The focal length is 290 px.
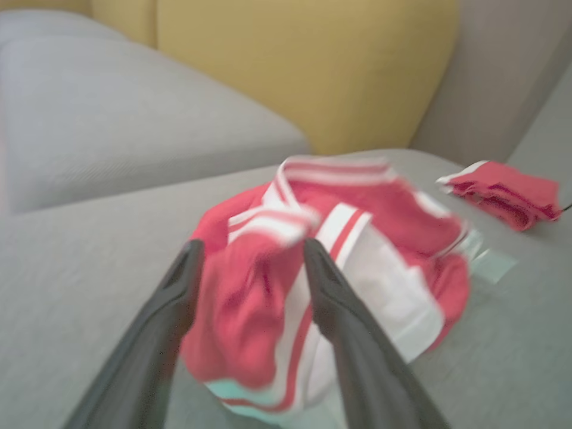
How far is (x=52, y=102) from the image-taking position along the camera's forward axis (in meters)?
0.489

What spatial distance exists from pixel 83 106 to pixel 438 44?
28.70 inches

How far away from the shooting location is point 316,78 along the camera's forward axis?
67.8 centimetres

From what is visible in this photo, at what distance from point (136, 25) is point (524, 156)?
5.378ft

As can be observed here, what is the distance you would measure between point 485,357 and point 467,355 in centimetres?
1.5

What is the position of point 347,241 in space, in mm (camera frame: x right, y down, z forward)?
(31, 14, 150)

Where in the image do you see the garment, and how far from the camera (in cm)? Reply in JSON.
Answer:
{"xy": [395, 221], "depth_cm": 19.5}

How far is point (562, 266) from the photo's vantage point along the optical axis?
346 millimetres

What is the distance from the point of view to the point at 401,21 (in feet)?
1.874

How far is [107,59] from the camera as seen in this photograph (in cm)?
78.1

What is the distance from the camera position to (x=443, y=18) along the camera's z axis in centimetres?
63.0

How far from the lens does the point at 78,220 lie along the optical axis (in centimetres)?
23.3

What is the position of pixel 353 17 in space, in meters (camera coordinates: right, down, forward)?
(0.132, -0.387, 0.595)

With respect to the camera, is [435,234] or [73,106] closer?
[435,234]

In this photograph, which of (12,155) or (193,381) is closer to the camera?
(193,381)

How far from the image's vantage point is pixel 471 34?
71.7cm

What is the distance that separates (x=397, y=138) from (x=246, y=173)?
53.0 cm
